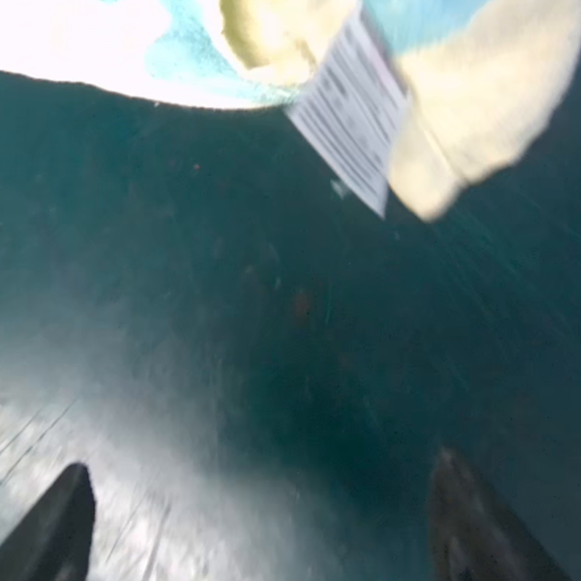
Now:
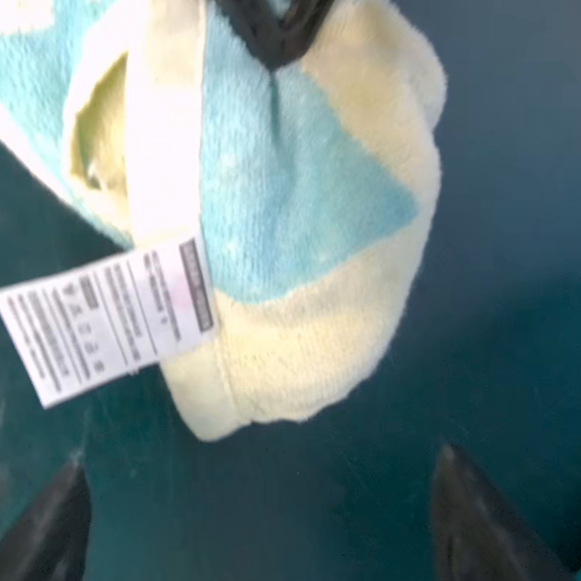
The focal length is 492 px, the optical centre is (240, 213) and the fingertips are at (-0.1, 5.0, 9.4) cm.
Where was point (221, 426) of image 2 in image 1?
[438, 192]
